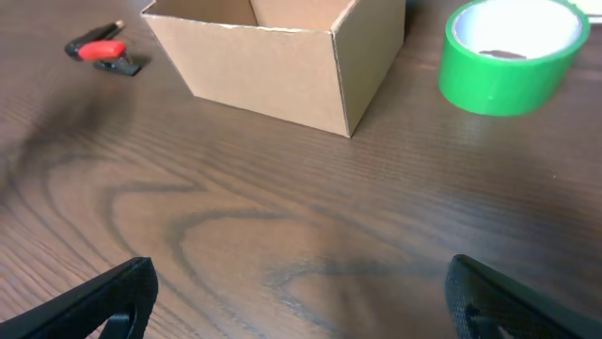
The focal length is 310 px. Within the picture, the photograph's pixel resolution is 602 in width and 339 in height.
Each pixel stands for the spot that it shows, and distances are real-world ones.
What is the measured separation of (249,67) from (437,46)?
0.610 ft

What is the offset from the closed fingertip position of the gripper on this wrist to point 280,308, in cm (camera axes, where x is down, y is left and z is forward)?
(5.5, 1.1, 10.0)

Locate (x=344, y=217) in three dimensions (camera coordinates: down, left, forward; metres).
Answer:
(0.036, -0.033, 0.219)

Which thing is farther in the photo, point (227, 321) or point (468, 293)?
point (227, 321)

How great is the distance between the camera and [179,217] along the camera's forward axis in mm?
254

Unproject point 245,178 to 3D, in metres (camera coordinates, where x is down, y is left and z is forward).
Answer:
(0.009, 0.045, 0.261)

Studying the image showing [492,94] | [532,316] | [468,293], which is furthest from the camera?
[492,94]

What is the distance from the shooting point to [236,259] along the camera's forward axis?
0.221m

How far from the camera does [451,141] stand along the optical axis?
0.234m

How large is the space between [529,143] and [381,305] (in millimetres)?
158

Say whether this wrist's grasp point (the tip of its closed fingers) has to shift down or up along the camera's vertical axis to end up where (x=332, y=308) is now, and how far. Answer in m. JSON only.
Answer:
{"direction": "down", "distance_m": 0.051}

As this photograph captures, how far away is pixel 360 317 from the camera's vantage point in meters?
0.181

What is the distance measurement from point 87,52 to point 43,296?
0.319 meters

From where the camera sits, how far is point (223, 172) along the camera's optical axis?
0.885ft

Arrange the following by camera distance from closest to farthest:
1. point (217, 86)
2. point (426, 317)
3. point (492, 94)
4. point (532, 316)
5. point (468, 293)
point (532, 316) → point (468, 293) → point (426, 317) → point (492, 94) → point (217, 86)

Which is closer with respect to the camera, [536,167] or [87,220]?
[536,167]

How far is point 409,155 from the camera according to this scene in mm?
236

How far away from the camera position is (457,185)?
21.3 cm

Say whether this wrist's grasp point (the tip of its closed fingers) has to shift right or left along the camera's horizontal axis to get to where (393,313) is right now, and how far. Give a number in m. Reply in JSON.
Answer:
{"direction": "right", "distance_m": 0.056}

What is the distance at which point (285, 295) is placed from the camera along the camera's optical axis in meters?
0.198

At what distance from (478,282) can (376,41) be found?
0.220 metres

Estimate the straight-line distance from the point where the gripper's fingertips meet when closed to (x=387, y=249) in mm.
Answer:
121

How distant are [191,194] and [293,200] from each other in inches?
3.67

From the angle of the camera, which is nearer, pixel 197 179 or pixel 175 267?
pixel 175 267

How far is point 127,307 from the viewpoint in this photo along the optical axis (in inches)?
3.24

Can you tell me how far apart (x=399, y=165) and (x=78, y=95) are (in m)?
0.424

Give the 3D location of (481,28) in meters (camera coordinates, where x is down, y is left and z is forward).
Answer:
(-0.119, -0.157, 0.259)
